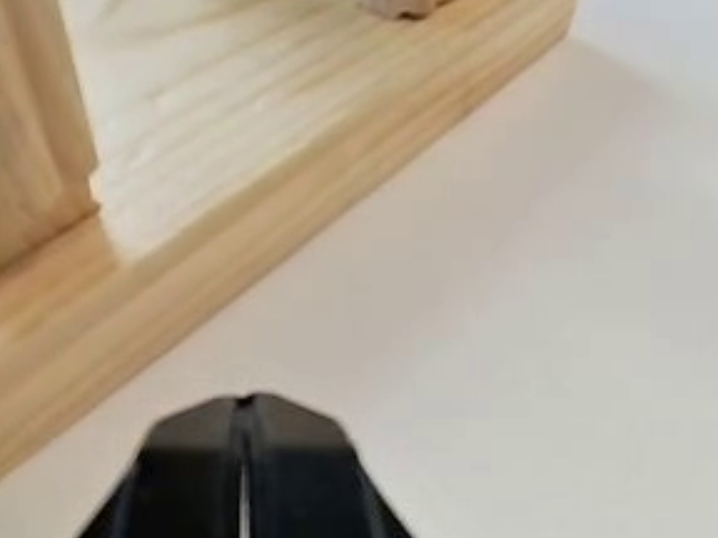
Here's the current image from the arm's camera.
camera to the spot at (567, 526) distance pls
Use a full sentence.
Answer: The depth of the spot at (567, 526) is 0.134 m.
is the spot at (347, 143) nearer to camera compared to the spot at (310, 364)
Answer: no
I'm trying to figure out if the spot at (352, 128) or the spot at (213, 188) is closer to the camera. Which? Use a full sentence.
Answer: Of the spot at (352, 128) and the spot at (213, 188), the shallower in depth is the spot at (213, 188).
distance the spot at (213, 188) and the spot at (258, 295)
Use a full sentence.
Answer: The distance of the spot at (213, 188) from the spot at (258, 295) is about 0.027 m.
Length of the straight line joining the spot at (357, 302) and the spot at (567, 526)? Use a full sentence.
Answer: The direct distance between the spot at (357, 302) and the spot at (567, 526) works out to 0.065 m.
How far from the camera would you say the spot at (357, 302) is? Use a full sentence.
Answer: Along the camera's viewing axis, the spot at (357, 302) is 0.173 m out.
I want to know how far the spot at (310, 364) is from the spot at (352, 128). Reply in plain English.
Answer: Straight-line distance, the spot at (310, 364) to the spot at (352, 128): 0.059 m.
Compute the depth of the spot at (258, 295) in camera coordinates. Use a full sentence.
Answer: Seen from the camera, the spot at (258, 295) lies at a depth of 0.173 m.
